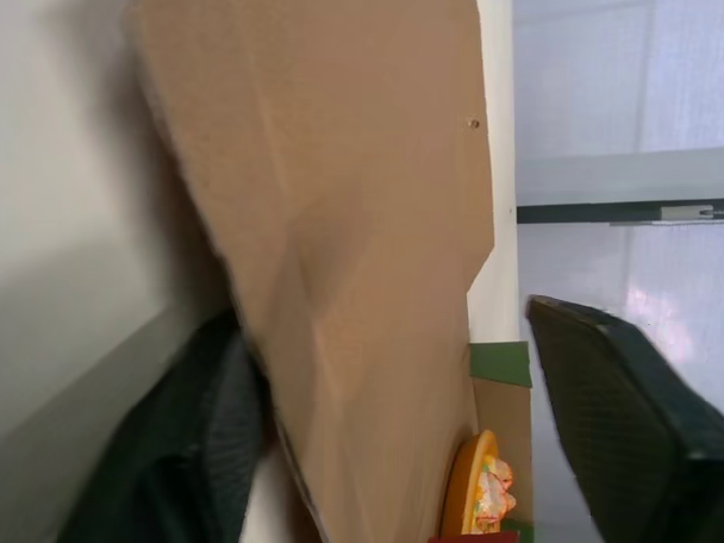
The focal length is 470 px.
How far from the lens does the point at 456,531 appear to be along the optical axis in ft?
0.855

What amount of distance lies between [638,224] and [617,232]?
0.041m

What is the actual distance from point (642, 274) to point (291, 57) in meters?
1.013

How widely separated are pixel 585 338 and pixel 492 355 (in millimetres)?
301

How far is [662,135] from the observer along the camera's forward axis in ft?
2.670

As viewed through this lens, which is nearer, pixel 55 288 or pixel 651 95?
pixel 55 288

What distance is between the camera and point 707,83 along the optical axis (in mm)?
767

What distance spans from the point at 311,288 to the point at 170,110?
49 mm

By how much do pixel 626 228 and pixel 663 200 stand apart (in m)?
0.081

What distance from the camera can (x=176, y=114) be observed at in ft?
0.217

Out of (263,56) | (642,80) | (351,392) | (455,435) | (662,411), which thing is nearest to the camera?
(662,411)

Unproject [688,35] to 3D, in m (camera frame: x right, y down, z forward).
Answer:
(0.528, -0.382, 0.745)

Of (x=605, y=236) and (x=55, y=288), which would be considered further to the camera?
(x=605, y=236)

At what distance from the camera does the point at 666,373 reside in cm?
6.6

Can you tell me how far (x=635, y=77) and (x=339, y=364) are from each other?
35.11 inches

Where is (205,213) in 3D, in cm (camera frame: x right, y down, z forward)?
(-2.4, -0.9, 7.2)

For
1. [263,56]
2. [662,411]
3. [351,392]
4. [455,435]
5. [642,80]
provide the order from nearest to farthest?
[662,411], [263,56], [351,392], [455,435], [642,80]

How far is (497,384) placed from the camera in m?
0.360

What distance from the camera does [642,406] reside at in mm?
63

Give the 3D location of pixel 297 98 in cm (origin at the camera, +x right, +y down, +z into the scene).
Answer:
(-1.4, -3.7, 10.0)

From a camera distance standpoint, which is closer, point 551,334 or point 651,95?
point 551,334

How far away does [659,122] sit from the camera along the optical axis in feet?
2.649

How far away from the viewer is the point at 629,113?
813 millimetres
